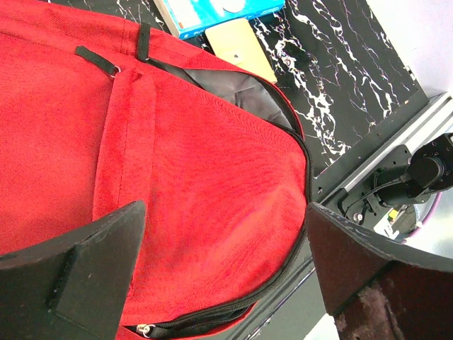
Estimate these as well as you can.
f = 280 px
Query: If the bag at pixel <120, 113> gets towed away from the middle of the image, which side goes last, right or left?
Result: right
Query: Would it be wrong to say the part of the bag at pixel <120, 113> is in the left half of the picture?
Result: no
